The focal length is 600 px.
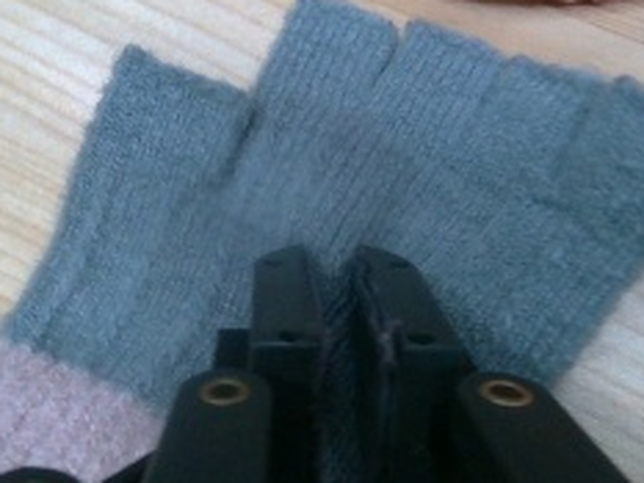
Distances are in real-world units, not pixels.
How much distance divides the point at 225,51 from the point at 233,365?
0.085 meters

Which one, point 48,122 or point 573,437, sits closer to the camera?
point 573,437

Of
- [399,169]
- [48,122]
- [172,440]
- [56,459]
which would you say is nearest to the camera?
[172,440]

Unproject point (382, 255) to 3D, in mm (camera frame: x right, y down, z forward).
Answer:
(10, 2, 100)

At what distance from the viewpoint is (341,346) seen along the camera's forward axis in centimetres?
9.8

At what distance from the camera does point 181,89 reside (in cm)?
11.7

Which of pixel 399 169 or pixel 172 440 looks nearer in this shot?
pixel 172 440

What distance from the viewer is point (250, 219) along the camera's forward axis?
0.350ft

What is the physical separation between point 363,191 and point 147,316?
43mm

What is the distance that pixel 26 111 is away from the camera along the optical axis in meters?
0.133

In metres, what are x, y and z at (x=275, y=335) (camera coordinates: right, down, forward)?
(-0.006, 0.012, 0.076)

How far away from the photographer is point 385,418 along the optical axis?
7.7cm

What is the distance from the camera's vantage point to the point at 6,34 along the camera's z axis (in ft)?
0.463

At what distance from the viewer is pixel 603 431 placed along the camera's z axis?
113 mm

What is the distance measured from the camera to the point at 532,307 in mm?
100

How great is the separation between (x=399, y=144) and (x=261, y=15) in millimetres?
56

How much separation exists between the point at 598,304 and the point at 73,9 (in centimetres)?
13.2

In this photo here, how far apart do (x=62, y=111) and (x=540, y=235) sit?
0.104 m

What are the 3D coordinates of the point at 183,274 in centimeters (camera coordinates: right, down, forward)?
(-2.4, 0.6, 10.1)

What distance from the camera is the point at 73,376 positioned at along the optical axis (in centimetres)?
9.4

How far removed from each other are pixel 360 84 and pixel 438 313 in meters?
0.055

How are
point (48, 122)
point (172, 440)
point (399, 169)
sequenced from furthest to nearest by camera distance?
point (48, 122) → point (399, 169) → point (172, 440)

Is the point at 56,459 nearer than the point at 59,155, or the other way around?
the point at 56,459
